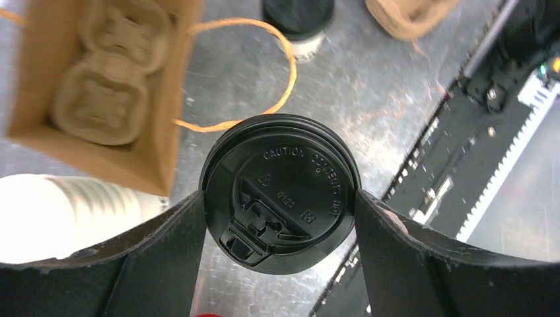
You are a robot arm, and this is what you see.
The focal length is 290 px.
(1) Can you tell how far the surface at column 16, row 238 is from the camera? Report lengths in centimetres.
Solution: 23.2 cm.
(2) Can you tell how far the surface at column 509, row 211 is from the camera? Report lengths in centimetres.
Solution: 41.3 cm.
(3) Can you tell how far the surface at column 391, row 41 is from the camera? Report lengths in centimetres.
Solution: 43.6 cm.
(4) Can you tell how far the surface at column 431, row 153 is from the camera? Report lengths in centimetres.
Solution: 42.5 cm.
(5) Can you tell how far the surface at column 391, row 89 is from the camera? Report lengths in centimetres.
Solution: 43.3 cm.
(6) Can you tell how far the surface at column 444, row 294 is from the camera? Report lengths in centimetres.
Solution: 6.3 cm.
